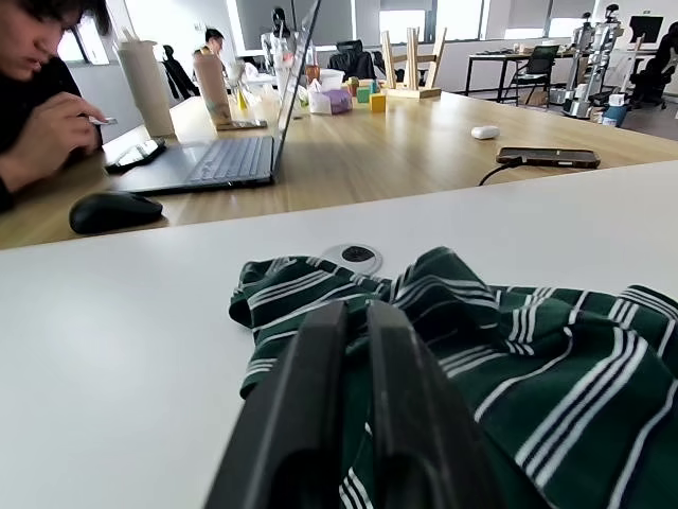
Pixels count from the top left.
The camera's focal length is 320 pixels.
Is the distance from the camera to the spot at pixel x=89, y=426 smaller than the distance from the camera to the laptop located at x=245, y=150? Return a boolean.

True

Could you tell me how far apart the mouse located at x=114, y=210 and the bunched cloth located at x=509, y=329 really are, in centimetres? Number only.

38.7

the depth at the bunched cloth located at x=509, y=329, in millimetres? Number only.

160

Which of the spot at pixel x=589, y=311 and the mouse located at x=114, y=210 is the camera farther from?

mouse located at x=114, y=210

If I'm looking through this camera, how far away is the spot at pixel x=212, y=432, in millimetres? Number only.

157

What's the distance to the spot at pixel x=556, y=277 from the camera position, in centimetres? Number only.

25.1

